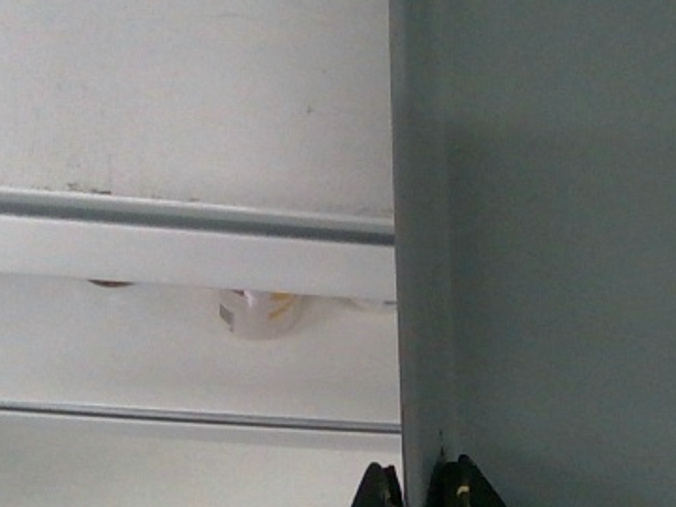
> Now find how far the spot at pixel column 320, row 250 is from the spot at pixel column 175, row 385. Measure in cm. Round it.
30
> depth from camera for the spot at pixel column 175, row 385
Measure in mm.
531
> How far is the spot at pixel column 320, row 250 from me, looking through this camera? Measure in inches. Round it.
10
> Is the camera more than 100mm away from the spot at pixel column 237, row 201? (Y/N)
Y
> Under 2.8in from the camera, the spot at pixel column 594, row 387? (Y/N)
N
